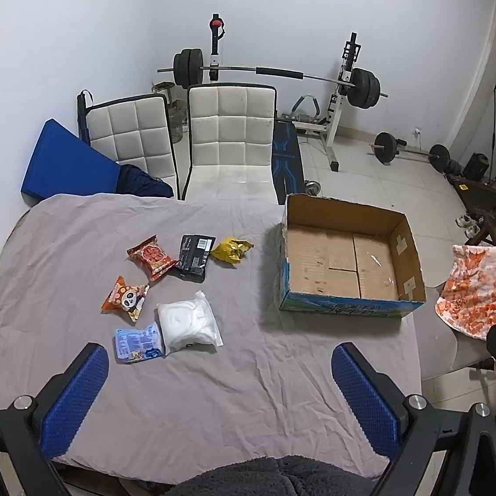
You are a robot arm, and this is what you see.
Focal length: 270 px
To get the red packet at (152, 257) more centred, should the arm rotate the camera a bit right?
No

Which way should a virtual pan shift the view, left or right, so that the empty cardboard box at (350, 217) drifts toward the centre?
Right

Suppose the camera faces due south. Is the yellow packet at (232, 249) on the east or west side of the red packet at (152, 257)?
West

